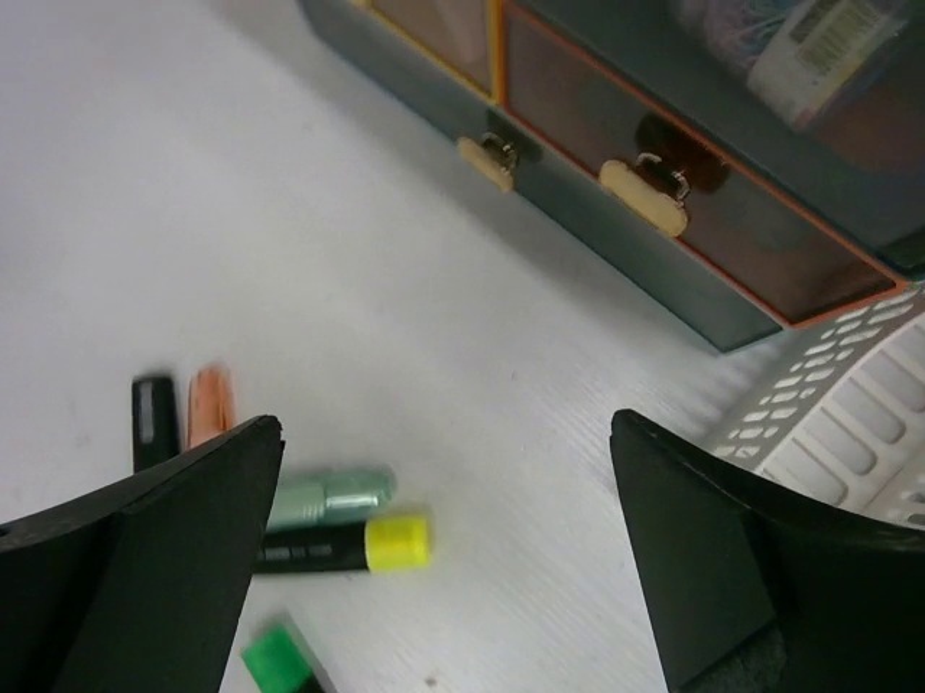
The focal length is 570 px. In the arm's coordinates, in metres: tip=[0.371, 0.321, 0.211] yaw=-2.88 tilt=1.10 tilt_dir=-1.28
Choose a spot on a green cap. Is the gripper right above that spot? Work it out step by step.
Green cap: at (275, 660)
Spot straight below the gripper: (476, 454)
Offset right in the image ≈ -0.107 m
Offset up in the image ≈ -0.107 m
Image right, in the arm's axes = (cos(yaw), sin(yaw)) = (cos(-2.88), sin(-2.88)) = (-0.966, -0.259)
Image up, in the arm's axes = (-sin(yaw), cos(yaw)) = (0.259, -0.966)
Move = offset right · image right + offset up · image up = -0.107 · (-0.966, -0.259) + (-0.107) · (0.259, -0.966) = (0.076, 0.131) m
Target = tip + move = (0.371, 0.321) + (0.076, 0.131) = (0.447, 0.452) m
Length of the move = √(0.076² + 0.131²) = 0.151 m
Lined up (within 0.02 m)? 0.151 ≥ 0.02, so no
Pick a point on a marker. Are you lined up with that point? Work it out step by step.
Marker: at (386, 542)
Spot straight below the gripper: (476, 454)
Offset right in the image ≈ -0.049 m
Offset up in the image ≈ -0.046 m
Image right, in the arm's axes = (cos(yaw), sin(yaw)) = (cos(-2.88), sin(-2.88)) = (-0.966, -0.259)
Image up, in the arm's axes = (-sin(yaw), cos(yaw)) = (0.259, -0.966)
Move = offset right · image right + offset up · image up = -0.049 · (-0.966, -0.259) + (-0.046) · (0.259, -0.966) = (0.035, 0.057) m
Target = tip + move = (0.371, 0.321) + (0.035, 0.057) = (0.406, 0.378) m
Length of the move = √(0.035² + 0.057²) = 0.067 m
Lined up (within 0.02 m)? 0.067 ≥ 0.02, so no
